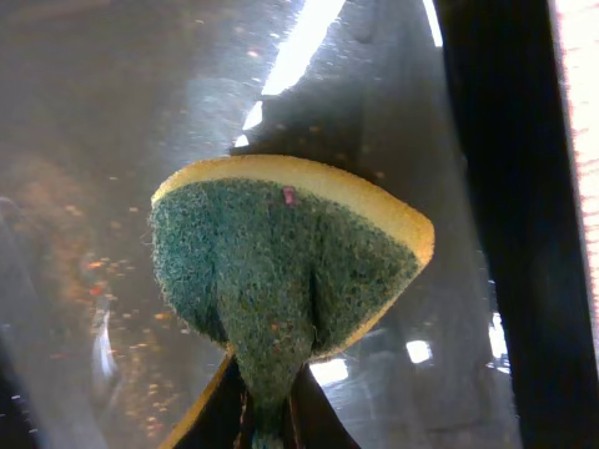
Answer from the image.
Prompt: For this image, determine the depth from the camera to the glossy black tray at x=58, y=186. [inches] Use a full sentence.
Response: The glossy black tray at x=58, y=186 lies at roughly 5.0 in from the camera.

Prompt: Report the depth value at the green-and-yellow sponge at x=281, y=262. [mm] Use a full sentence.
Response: In this image, the depth of the green-and-yellow sponge at x=281, y=262 is roughly 83 mm.

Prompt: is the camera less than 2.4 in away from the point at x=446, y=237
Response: No

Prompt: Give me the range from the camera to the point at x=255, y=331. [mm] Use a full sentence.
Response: From where the picture was taken, the point at x=255, y=331 is about 81 mm away.

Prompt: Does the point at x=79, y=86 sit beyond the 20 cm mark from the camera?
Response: No

